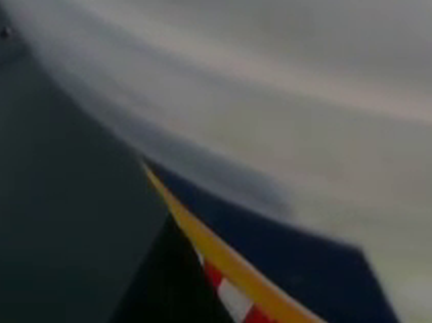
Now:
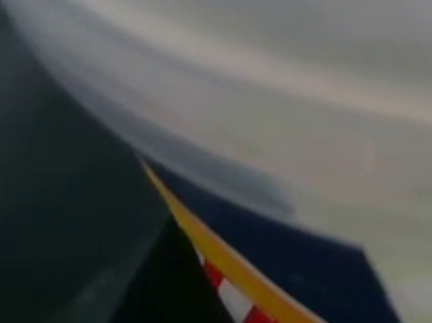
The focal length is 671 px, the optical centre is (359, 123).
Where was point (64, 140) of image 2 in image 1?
[70, 176]
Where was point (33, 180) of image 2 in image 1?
[40, 218]
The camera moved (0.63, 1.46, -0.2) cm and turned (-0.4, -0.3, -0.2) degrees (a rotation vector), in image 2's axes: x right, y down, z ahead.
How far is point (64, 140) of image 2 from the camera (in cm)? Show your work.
In image 1: (70, 176)
Lens distortion: small
With the camera's turn undone = (70, 176) rotated by (0.4, 0.3, 0.2) degrees = (74, 170)
Shift in y = 170 − 140 = 30 px
Pixels from centre = 170 − 123 = 47 px
Depth = (focal length × move down − pixels from centre × move ahead) ÷ shift = (671 × 1.46 − 47 × (-0.2)) ÷ 30 = (979.66 − (-9.4)) ÷ 30 = 989.06 ÷ 30 = 33.0 cm
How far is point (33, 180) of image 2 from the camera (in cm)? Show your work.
In image 1: (40, 218)
Lens distortion: small
With the camera's turn undone = (40, 218) rotated by (0.4, 0.3, 0.2) degrees = (44, 212)
Shift in y = 212 − 180 = 32 px
Pixels from centre = 212 − 123 = 89 px
Depth = (focal length × move down − pixels from centre × move ahead) ÷ shift = (671 × 1.46 − 89 × (-0.2)) ÷ 32 = (979.66 − (-17.8)) ÷ 32 = 997.46 ÷ 32 = 31.2 cm
